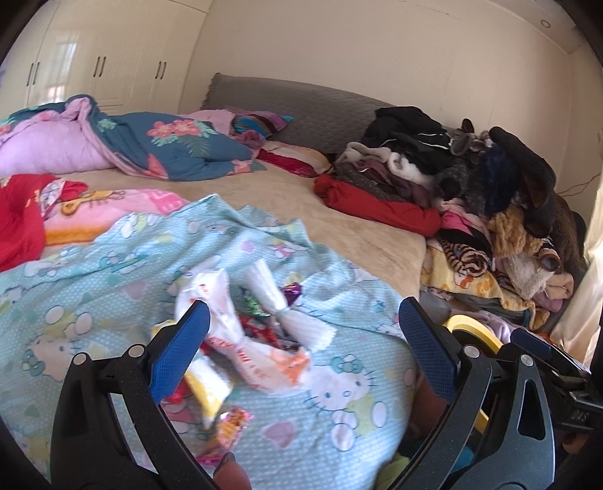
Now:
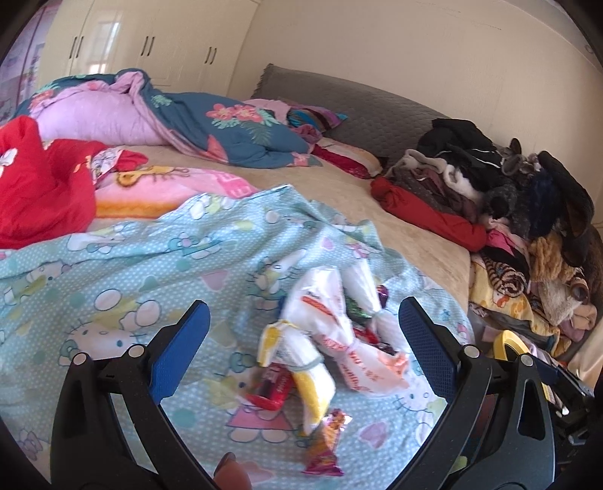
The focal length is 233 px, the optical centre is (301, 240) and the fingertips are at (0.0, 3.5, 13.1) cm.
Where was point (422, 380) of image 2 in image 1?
[343, 378]
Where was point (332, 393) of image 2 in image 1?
[227, 391]
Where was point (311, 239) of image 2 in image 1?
[227, 245]
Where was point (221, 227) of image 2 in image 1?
[144, 242]
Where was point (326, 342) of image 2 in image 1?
[212, 341]
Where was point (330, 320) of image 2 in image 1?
[215, 320]
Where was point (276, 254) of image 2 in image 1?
[192, 263]
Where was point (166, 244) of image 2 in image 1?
[98, 263]
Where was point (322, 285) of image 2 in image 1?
[206, 287]
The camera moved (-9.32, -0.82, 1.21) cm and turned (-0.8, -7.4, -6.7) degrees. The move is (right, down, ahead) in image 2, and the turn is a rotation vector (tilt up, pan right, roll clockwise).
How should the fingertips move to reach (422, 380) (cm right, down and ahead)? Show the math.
Match in image 1: (343, 378)
Lens distortion: too large to triangulate
Depth by eye ≈ 22.6 cm
Right of the camera ≈ 15.4 cm
Down from the camera ≈ 17.9 cm
From the fingertips = (right, down, depth) - fingertips = (15.4, 17.9, 22.6) - (0.0, 3.5, 13.1) = (15.4, 14.4, 9.5) cm
Between the fingers? no
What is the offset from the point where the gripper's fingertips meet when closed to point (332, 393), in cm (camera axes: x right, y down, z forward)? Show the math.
Match in image 1: (227, 391)
Lens distortion: too large to triangulate
Depth by eye ≈ 17.2 cm
Right of the camera ≈ 2.8 cm
Down from the camera ≈ 13.6 cm
From the fingertips = (right, down, depth) - fingertips = (2.8, 13.6, 17.2) - (0.0, 3.5, 13.1) = (2.8, 10.1, 4.1) cm
Between the fingers? no
